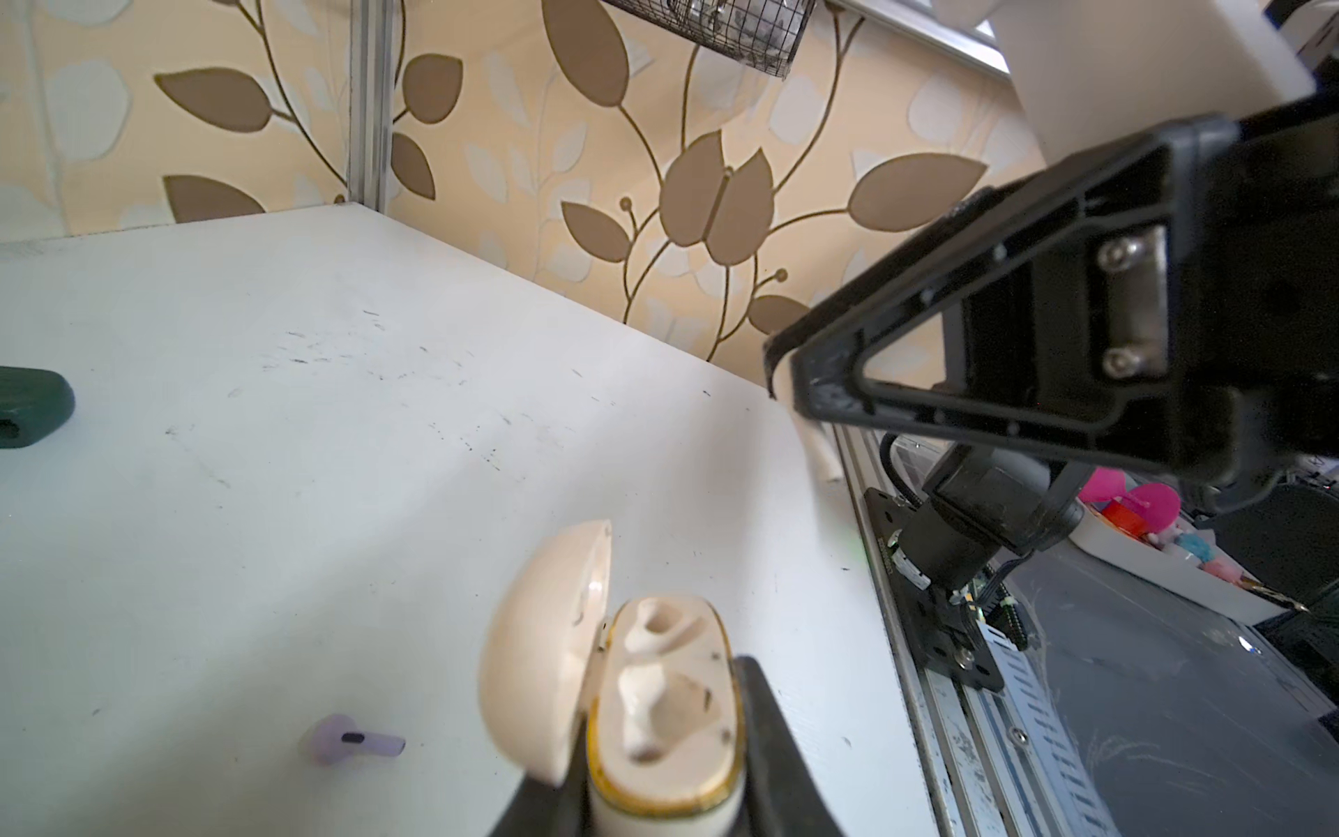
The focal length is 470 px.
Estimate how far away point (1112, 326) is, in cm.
10.0
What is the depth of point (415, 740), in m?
0.198
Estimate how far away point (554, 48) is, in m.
0.572
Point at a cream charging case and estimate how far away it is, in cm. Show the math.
Pixel: (644, 678)
Edges: (553, 786), (705, 600)
Apparent size = √((705 - 553)² + (786 - 600)²) = 240 px
Actual size ≈ 3.6 cm
Depth = focal length · actual size / apparent size = 470 · 3.6 / 240 = 7.0 cm
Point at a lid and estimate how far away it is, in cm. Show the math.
Pixel: (551, 612)
Edges: (488, 632), (590, 655)
Apparent size = √((590 - 488)² + (655 - 632)²) = 105 px
Actual size ≈ 1.6 cm
Depth = focal length · actual size / apparent size = 470 · 1.6 / 105 = 7.2 cm
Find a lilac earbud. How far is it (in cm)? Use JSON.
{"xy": [337, 739], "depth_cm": 18.8}
